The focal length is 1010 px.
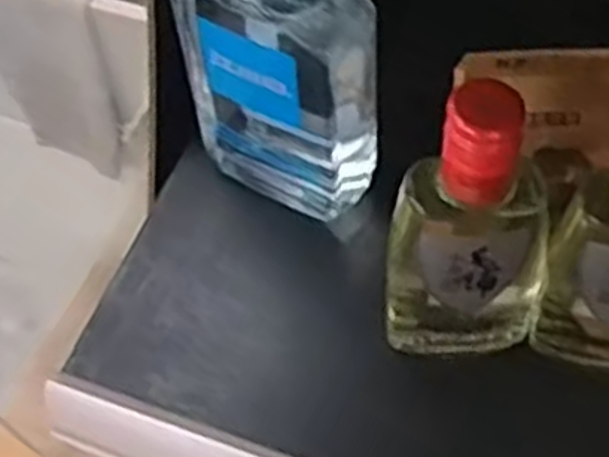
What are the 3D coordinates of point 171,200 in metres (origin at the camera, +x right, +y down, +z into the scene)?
(-0.066, -0.015, 0.510)

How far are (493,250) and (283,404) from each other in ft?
0.487

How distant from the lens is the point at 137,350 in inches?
18.60

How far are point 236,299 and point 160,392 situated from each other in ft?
0.197

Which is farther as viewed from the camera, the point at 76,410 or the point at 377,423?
the point at 377,423

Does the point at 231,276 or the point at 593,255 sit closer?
the point at 593,255

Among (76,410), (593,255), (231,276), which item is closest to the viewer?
(593,255)

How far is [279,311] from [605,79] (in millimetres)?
200

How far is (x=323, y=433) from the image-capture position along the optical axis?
488 millimetres

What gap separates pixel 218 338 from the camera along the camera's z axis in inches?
18.91

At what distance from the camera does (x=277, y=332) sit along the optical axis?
49.4cm

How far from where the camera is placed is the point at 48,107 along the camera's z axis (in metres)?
0.888

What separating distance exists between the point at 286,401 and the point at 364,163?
4.66 inches

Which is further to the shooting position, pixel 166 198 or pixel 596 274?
pixel 166 198

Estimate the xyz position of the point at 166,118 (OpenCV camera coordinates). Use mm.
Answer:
(-71, -57, 521)

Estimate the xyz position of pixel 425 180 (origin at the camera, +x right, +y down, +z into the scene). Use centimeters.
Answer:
(4.5, -1.8, 37.4)

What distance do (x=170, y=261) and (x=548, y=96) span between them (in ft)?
0.663

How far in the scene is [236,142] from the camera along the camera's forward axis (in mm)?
511

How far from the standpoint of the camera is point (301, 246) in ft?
1.706

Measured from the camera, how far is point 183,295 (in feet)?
1.584

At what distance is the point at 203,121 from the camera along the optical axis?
494 millimetres

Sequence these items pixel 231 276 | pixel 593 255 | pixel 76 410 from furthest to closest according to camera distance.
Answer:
pixel 231 276 → pixel 76 410 → pixel 593 255
